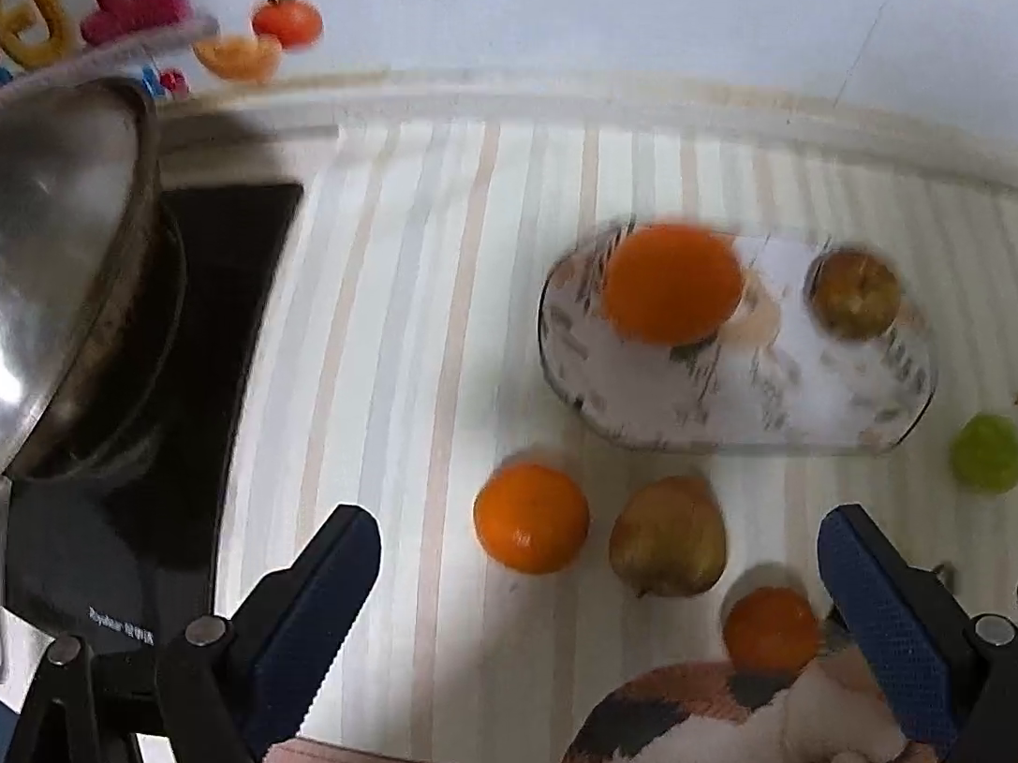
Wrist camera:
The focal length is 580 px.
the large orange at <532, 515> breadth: 0.061 meters
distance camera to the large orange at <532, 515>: 0.284 meters
